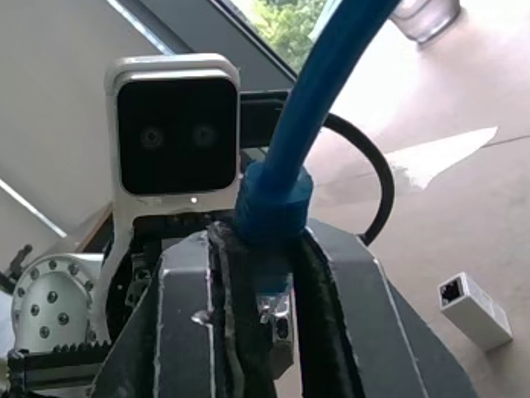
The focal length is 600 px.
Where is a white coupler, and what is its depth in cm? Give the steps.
Position in the image: (471, 308)
Opposite edges: (444, 284), (506, 342)
Size in the image = sqrt((506 - 444)^2 + (342 - 284)^2) = 85 px
Real size: about 3.9 cm
Distance from the camera = focal length * real size / size in the image = 600 * 3.9 / 85 = 27.5 cm
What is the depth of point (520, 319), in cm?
28.4
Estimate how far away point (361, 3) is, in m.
0.07
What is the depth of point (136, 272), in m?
0.22
